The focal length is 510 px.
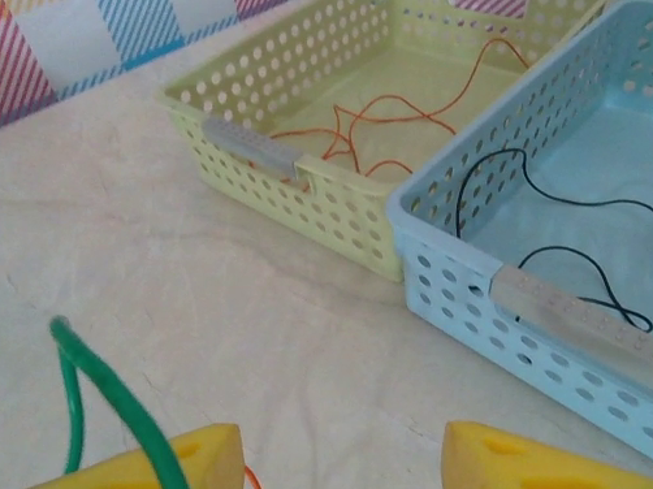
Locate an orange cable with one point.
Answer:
(366, 115)

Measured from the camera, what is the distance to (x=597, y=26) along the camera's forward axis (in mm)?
339

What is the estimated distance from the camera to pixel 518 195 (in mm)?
347

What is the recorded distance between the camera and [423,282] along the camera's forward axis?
26.1cm

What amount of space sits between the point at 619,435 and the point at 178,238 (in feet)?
0.960

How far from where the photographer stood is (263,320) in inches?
12.10

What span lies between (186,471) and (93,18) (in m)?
0.643

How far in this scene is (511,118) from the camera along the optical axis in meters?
0.298

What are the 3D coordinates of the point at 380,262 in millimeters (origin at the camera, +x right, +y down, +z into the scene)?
(32, 11, 306)

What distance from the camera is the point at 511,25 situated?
0.441m

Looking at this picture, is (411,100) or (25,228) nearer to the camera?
(25,228)

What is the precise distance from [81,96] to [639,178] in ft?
1.739

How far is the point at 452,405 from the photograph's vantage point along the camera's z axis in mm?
254

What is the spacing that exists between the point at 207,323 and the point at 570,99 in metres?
0.287

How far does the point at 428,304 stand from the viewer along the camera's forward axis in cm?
27.2

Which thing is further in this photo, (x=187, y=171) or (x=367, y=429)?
(x=187, y=171)

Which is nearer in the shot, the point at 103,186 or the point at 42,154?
the point at 103,186

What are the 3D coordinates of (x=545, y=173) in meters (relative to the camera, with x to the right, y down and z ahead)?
(0.155, -0.050, 0.360)
